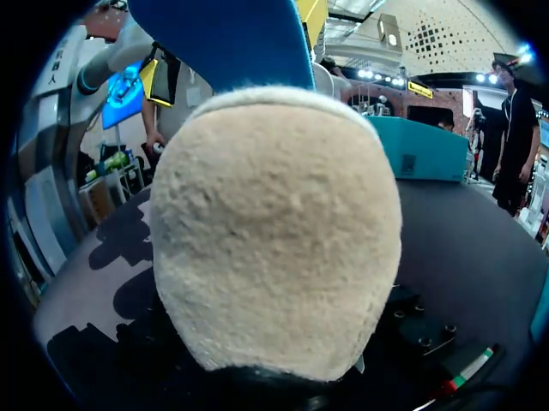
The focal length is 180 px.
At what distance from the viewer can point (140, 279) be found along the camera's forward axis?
0.129 metres

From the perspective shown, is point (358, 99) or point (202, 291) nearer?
point (202, 291)

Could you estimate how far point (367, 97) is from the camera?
193.86 inches

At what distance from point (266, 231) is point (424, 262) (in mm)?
178

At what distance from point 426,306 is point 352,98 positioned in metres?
6.917

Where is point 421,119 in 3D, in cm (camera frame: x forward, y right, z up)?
(418.5, 447.7, 304.0)

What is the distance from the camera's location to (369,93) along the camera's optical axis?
190.60 inches

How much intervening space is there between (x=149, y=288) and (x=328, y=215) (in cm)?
17.5

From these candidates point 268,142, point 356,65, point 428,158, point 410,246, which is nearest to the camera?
point 268,142

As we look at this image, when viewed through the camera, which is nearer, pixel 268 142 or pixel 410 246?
pixel 268 142

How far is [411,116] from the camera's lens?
4.394m

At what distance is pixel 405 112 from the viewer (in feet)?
14.672

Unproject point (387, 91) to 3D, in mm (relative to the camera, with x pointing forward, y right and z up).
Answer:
(4462, 3428, 4092)

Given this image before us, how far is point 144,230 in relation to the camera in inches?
8.16

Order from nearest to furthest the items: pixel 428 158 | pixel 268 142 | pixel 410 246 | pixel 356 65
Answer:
pixel 268 142, pixel 410 246, pixel 428 158, pixel 356 65

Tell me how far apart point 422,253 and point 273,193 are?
0.190 meters

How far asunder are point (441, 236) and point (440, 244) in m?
0.019

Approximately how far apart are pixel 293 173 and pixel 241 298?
0.036 meters

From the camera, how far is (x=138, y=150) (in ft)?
6.814

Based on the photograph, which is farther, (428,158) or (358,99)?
(358,99)

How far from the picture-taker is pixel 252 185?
4.3 cm

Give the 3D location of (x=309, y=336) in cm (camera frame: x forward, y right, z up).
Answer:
(4.5, 0.7, -3.8)

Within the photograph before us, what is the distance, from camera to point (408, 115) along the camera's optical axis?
4.442m
